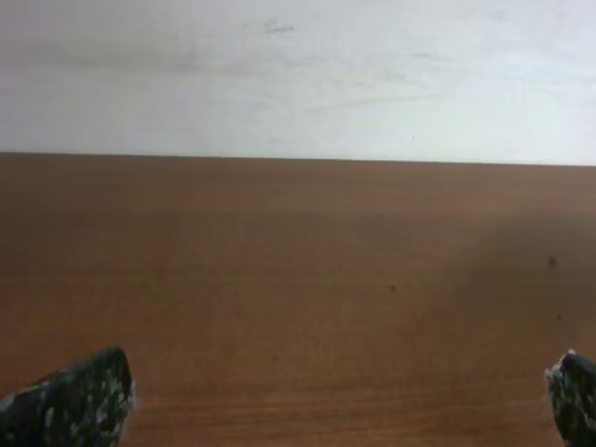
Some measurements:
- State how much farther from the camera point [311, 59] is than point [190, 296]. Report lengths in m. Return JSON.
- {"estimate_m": 0.179}
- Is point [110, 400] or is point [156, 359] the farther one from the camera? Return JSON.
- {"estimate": "point [156, 359]"}
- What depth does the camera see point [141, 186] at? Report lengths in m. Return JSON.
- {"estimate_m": 0.558}
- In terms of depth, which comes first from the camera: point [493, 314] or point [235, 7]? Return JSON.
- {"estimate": "point [493, 314]"}
